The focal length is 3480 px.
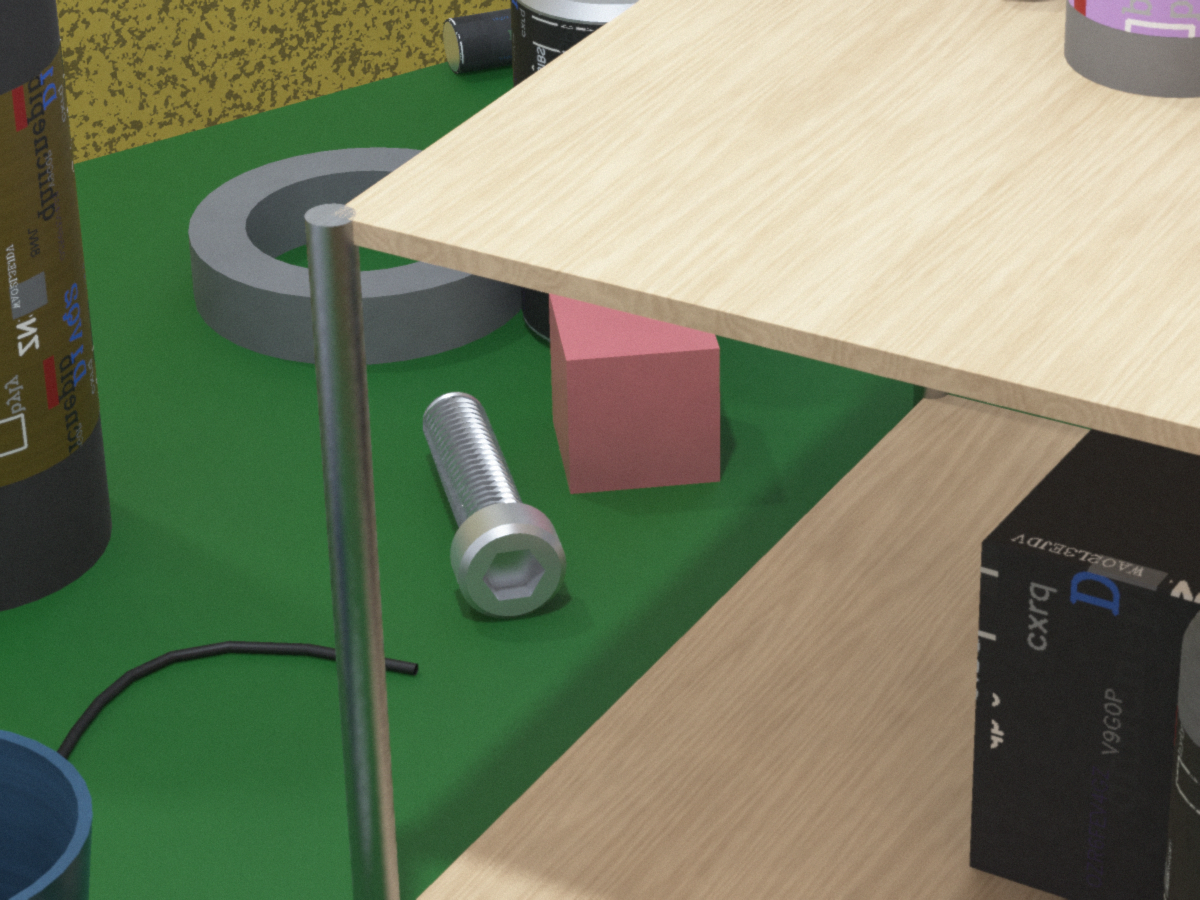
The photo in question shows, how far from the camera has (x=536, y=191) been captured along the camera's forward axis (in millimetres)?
758

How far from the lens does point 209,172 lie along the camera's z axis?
48.88 inches

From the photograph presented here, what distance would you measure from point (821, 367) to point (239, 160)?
0.259 m

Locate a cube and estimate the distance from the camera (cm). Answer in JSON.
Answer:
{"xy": [632, 399], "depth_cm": 102.7}

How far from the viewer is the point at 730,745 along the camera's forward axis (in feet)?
2.998

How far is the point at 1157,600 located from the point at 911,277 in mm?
124

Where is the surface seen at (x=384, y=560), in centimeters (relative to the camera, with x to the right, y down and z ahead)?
(-6.3, 3.2, 100.9)

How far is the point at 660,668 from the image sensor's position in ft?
3.105

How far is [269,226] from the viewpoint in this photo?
1.174m

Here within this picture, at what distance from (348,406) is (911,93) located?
0.149m

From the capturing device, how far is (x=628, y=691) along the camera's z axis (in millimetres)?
937

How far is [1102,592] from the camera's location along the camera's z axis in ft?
2.642

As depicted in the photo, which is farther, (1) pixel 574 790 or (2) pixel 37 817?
(1) pixel 574 790

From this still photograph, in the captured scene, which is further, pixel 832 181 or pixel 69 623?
pixel 69 623

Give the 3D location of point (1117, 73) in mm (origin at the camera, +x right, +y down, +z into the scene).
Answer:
(118, -86, 795)

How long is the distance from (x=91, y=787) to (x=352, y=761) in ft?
0.411

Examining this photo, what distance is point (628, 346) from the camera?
3.360ft

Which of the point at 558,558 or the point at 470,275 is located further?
the point at 470,275
